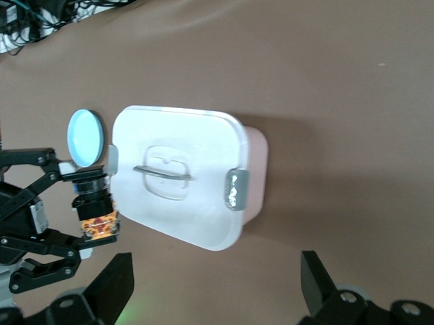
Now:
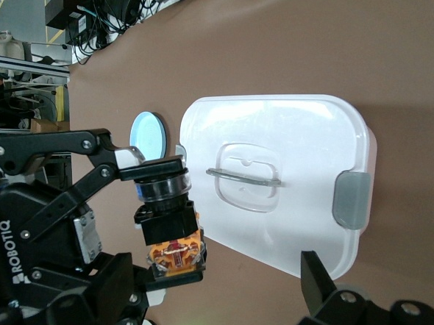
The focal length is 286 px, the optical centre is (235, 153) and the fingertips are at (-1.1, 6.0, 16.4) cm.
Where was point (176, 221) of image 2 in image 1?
[99, 206]
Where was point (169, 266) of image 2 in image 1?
[94, 233]
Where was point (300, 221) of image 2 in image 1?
[203, 206]
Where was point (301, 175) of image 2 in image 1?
[204, 171]
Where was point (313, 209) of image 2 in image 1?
[212, 197]
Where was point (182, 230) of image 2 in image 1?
[103, 211]
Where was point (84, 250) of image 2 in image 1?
[37, 225]
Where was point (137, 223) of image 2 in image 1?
[74, 207]
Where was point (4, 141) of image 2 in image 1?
out of view
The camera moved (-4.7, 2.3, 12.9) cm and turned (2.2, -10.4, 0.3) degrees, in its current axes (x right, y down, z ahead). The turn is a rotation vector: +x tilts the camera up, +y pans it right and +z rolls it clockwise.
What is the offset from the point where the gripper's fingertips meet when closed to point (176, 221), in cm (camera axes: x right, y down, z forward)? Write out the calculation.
Same point in image 1: (99, 206)
Lens distortion: small, but the parallax is too slight for a reliable depth
Depth by eye ~ 18.0 cm
Right of the camera = (x - centre x) * depth / focal length = (176 - 235) * 18.0 / 286 = -3.7 cm
Down from the camera = (y - centre y) * depth / focal length = (221 - 153) * 18.0 / 286 = 4.3 cm
From the fingertips = (right, down, depth) - fingertips = (-3.7, 4.3, 18.0) - (-1.1, 6.0, 16.4) = (-2.6, -1.7, 1.6) cm
Would closing now pinch that exact spot? no
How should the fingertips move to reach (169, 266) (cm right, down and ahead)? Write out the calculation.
Same point in image 1: (94, 233)
Lens distortion: small
With the camera's turn undone = (94, 233) rotated by (-2.2, 10.4, -0.3) degrees = (153, 240)
Shift in y = 240 - 266 = -26 px
Pixels from centre = 240 - 153 = 87 px
Depth = (focal length * move down - pixels from centre * move ahead) / shift = (286 * 2.3 - 87 * 12.9) / (-26) = (657.8 - 1122.3) / (-26) = -464.5 / (-26) = 17.9 cm
Right of the camera = (x - centre x) * depth / focal length = (169 - 235) * 17.9 / 286 = -4.1 cm
Down from the camera = (y - centre y) * depth / focal length = (266 - 153) * 17.9 / 286 = 7.1 cm
From the fingertips = (right, down, depth) - fingertips = (-4.1, 7.1, 17.9) - (-1.1, 6.0, 16.4) = (-3.0, 1.1, 1.5) cm
Would closing now pinch that exact spot? maybe
